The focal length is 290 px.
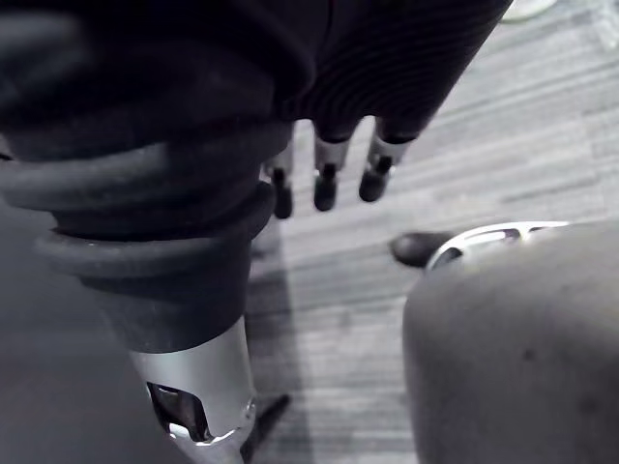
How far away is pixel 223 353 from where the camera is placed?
0.073m

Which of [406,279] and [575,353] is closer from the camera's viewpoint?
[575,353]

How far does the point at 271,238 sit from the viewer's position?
66.8 cm

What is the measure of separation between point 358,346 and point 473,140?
0.438 meters

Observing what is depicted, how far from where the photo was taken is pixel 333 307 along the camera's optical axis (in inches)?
23.65

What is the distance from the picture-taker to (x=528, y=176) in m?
0.489

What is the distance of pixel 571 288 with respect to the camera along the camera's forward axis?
0.324 ft

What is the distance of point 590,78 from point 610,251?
22.46 inches

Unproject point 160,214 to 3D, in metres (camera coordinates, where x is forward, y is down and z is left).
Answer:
(0.052, -0.005, 0.025)

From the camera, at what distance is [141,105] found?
0.041 meters

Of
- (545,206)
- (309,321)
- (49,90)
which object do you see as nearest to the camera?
(49,90)

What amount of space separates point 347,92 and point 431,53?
0.023 meters

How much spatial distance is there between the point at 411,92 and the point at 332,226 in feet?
1.733

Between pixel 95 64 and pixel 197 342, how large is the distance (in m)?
0.055

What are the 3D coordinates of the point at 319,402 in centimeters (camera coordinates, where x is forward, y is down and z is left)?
(59.6, 32.5, -3.7)

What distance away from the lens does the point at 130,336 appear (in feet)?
0.212

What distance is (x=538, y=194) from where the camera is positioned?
48.1 cm

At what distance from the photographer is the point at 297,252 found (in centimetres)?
64.1

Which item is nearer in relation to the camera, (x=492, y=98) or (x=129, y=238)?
(x=129, y=238)

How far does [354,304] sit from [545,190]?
0.377m

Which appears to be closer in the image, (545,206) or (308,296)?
(545,206)

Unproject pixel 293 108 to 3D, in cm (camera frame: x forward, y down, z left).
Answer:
(8.6, -4.0, 0.2)

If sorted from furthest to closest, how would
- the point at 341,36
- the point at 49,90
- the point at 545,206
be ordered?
1. the point at 545,206
2. the point at 341,36
3. the point at 49,90
